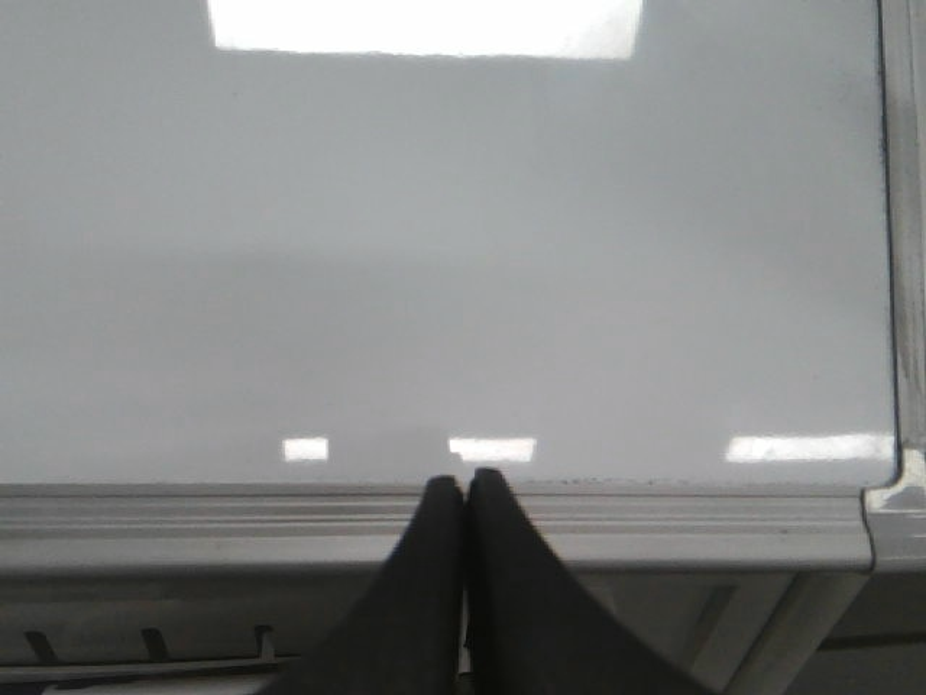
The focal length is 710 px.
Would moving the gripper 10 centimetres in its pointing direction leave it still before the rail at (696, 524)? nope
